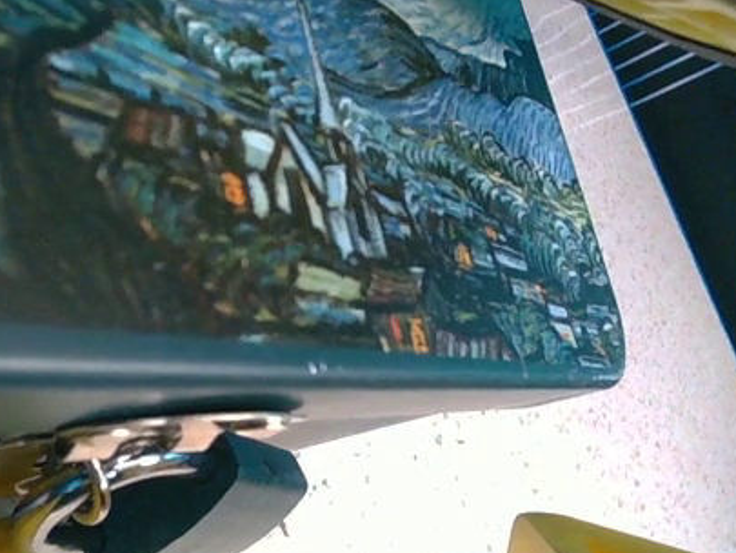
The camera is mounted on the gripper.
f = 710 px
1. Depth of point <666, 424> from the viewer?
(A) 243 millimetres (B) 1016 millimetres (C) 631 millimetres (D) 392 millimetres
(D)
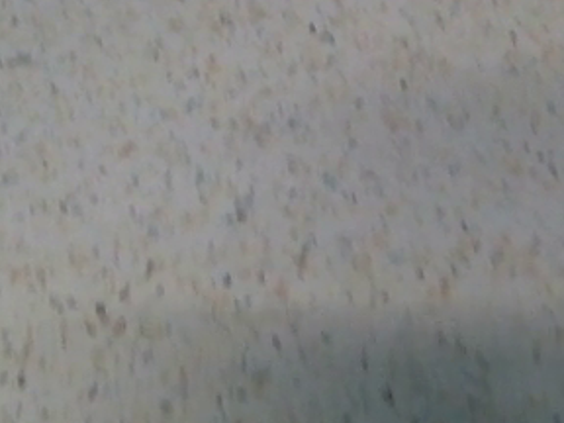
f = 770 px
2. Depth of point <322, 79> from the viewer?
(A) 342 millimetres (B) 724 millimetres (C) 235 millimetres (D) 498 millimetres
(C)
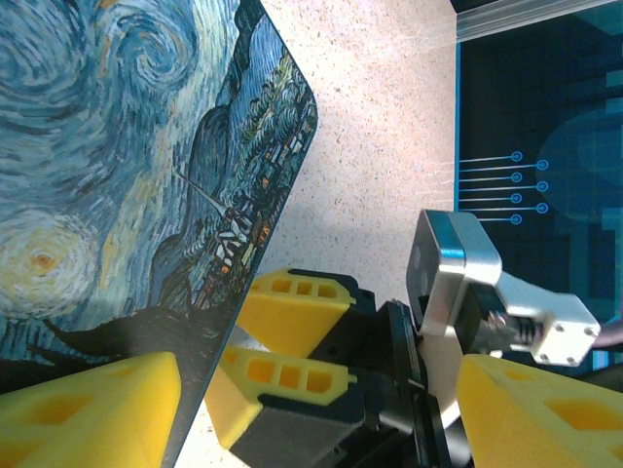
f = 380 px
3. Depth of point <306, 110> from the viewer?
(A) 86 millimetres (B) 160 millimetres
(B)
